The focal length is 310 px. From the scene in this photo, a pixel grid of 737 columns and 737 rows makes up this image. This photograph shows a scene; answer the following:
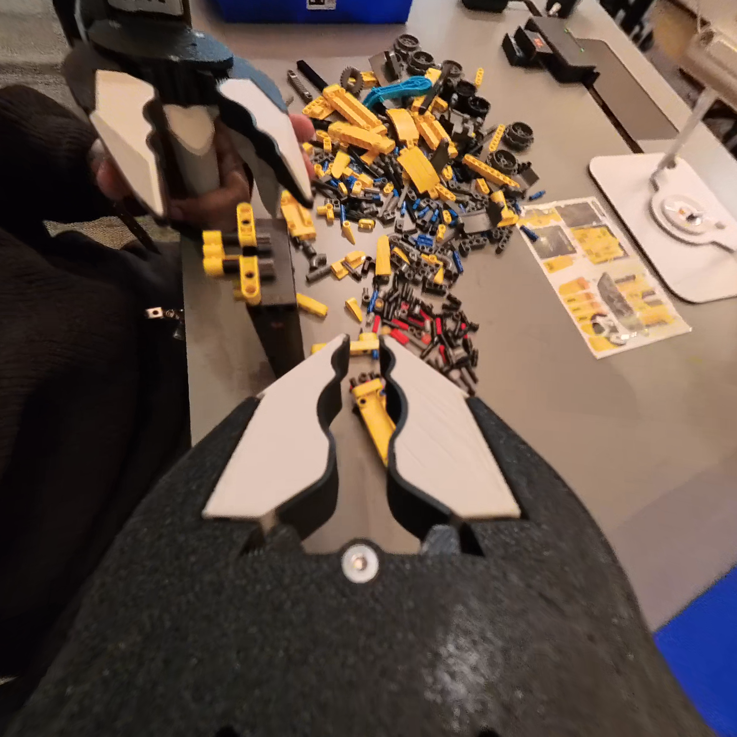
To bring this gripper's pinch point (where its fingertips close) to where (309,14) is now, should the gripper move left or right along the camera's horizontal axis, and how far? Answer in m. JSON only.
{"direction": "left", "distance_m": 0.080}

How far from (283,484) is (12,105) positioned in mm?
412

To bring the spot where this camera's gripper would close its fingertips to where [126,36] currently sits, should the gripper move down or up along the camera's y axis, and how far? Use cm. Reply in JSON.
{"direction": "up", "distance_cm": 16.8}

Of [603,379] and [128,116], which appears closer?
[128,116]

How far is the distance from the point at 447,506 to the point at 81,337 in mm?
300

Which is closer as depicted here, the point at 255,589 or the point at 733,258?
the point at 255,589

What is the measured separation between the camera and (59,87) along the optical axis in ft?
4.326

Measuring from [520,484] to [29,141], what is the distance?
42.7 cm

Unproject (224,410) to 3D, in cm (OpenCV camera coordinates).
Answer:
(-10.6, 3.1, 22.9)

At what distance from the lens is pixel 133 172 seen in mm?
132

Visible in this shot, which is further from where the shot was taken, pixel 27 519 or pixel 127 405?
pixel 127 405

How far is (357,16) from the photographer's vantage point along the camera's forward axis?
1.444ft

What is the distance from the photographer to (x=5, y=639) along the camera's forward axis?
0.216 metres

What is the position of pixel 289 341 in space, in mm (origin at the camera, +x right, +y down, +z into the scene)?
(-47, -16, 185)

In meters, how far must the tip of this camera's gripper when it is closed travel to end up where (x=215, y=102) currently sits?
0.181

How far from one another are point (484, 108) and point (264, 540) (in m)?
0.518

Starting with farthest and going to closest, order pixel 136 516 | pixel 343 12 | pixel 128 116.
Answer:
pixel 343 12
pixel 128 116
pixel 136 516

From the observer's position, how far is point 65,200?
11.40 inches

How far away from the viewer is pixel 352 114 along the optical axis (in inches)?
13.76

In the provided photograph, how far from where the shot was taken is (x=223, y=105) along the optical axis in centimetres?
17.4

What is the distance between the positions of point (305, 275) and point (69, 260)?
308mm

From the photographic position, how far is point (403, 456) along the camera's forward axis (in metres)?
0.077

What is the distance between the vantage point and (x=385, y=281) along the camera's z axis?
0.955ft

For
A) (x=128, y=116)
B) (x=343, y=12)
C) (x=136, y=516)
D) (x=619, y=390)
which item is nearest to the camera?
(x=136, y=516)

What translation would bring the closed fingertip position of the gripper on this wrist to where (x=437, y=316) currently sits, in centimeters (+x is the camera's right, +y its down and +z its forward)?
(6.2, -3.3, 12.7)

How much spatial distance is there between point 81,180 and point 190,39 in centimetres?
17.1

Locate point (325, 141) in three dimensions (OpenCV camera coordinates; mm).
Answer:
(-46, -245, 334)
